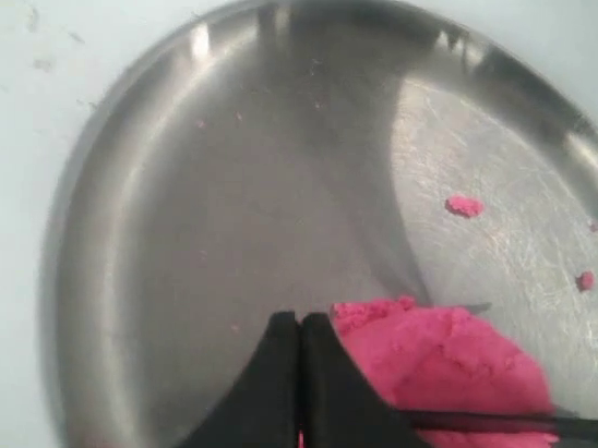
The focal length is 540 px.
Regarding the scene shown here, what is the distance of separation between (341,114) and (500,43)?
0.120 meters

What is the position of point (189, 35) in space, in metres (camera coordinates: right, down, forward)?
(-0.038, -0.065, 0.183)

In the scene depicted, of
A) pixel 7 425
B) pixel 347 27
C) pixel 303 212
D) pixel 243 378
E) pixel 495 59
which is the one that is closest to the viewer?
pixel 243 378

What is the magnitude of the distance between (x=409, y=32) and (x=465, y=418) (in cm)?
16.2

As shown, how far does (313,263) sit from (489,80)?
13.0cm

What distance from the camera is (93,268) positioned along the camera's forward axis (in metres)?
0.150

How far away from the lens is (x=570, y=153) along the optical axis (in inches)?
9.86

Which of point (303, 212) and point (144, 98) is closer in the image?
point (144, 98)

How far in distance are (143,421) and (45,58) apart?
0.120 m

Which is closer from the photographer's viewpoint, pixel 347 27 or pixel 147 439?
pixel 147 439

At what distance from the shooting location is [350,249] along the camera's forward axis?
0.193 m

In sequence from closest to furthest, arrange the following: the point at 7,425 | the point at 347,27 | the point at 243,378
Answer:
the point at 243,378 → the point at 7,425 → the point at 347,27

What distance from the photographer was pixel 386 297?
19.1 cm

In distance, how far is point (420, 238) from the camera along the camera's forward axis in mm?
207

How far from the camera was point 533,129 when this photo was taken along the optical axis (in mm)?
249

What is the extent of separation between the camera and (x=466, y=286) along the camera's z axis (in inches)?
8.12

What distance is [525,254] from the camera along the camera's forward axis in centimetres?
22.4

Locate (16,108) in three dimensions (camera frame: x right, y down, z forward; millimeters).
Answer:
(-88, -36, 167)

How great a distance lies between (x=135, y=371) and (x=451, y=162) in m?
0.151

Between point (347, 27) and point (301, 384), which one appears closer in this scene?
point (301, 384)

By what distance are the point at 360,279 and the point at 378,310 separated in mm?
15

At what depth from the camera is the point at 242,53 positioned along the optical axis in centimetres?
19.8

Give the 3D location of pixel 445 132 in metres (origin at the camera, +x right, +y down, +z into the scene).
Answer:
(0.064, -0.040, 0.234)
